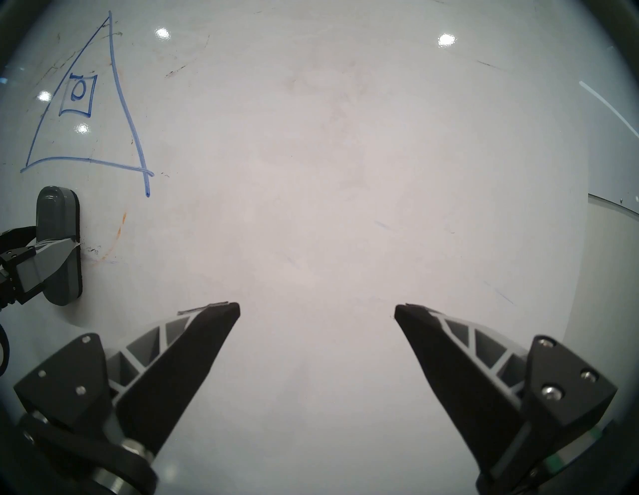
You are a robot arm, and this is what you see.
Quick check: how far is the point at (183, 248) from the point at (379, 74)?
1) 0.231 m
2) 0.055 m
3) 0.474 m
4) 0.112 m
1)
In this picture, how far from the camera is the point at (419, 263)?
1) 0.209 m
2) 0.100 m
1)
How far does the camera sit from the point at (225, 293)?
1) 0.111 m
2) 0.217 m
2)
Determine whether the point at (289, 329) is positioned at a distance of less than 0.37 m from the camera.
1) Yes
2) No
1)
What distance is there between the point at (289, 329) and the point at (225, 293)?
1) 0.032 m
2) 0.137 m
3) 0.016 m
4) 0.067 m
4)
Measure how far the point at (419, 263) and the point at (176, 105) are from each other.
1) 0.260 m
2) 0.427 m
1)
